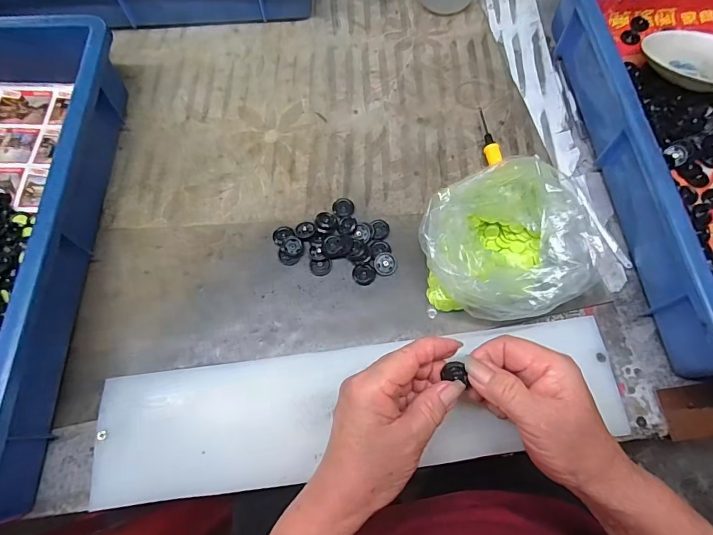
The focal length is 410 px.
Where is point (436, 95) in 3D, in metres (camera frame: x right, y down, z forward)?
(0.086, -0.183, 0.432)

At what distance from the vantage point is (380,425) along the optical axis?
234 mm

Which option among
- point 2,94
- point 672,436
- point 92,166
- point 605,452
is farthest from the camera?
point 2,94

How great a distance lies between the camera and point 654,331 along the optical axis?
0.34m

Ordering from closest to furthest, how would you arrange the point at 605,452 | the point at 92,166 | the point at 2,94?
the point at 605,452
the point at 92,166
the point at 2,94

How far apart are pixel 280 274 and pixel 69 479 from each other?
0.22 meters

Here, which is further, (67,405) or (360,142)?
(360,142)

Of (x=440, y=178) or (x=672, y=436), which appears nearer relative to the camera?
(x=672, y=436)

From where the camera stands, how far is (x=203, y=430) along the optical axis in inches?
12.28

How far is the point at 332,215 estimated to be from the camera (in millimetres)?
379

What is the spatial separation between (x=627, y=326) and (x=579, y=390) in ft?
0.47

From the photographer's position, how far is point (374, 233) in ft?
1.23

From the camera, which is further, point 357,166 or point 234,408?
point 357,166

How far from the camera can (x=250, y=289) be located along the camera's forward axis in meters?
0.36

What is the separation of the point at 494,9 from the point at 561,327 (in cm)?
37.3

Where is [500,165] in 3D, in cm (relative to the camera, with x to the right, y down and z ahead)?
(11.8, -8.4, 33.3)

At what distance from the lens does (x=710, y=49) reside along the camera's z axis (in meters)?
0.42

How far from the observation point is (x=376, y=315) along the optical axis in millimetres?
352

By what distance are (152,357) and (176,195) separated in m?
0.15

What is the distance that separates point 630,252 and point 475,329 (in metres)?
0.16

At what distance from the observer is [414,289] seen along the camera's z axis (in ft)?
1.18

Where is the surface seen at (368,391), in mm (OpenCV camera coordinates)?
(7, 73, 240)

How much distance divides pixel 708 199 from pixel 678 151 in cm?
5.2
